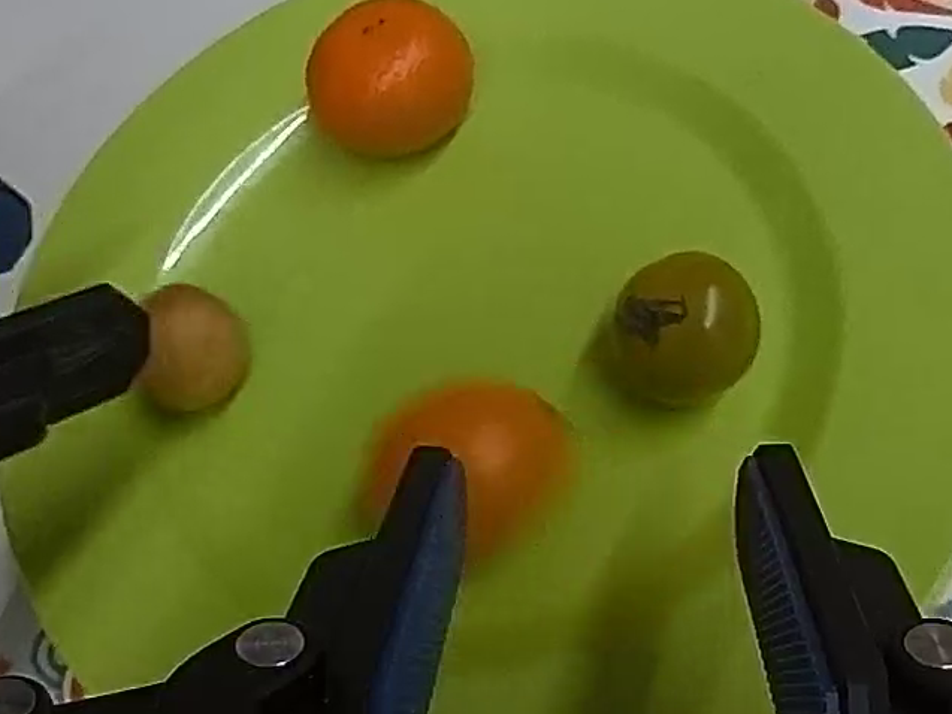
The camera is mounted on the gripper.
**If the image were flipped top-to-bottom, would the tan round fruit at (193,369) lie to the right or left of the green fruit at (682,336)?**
Left.

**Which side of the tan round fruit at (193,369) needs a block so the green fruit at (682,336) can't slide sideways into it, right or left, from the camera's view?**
Right.

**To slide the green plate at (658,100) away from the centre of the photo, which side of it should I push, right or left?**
Left.

